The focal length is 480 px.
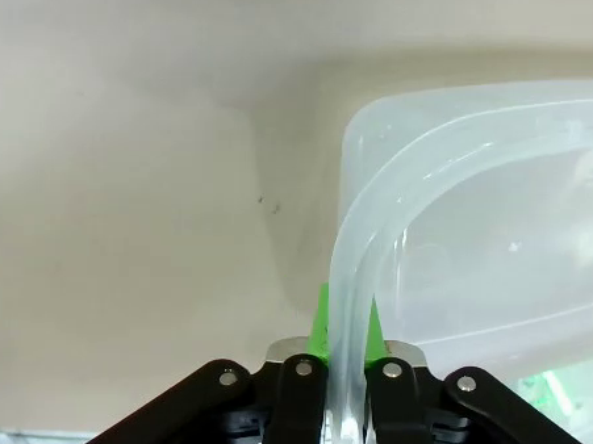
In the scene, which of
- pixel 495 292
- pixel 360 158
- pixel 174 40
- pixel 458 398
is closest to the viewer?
pixel 458 398

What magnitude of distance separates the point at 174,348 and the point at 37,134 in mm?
129

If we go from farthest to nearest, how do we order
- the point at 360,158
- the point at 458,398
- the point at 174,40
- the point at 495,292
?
the point at 495,292 → the point at 360,158 → the point at 174,40 → the point at 458,398

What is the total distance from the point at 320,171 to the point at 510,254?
0.343ft

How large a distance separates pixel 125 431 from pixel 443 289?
174mm

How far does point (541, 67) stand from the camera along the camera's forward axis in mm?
186

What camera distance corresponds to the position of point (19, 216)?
7.69 inches

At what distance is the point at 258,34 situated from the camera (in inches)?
6.70

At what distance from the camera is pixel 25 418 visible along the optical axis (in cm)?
26.3

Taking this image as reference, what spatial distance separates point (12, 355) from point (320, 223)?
193 millimetres

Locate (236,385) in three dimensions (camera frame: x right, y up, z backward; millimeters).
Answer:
(-14, -37, -102)

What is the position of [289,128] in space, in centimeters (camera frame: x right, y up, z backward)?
(-0.3, 3.8, -19.0)

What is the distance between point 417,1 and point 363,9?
22mm

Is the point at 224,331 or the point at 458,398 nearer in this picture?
the point at 458,398

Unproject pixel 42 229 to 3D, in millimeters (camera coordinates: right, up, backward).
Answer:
(-118, -4, -200)

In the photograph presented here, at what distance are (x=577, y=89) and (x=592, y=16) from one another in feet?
0.120

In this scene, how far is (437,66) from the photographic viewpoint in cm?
18.3

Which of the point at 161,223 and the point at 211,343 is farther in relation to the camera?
the point at 211,343

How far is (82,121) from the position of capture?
7.03 inches

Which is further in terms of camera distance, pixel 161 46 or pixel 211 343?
pixel 211 343

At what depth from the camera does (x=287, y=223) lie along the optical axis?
21.1 cm

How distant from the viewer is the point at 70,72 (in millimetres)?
168

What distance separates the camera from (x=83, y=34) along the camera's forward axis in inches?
6.37
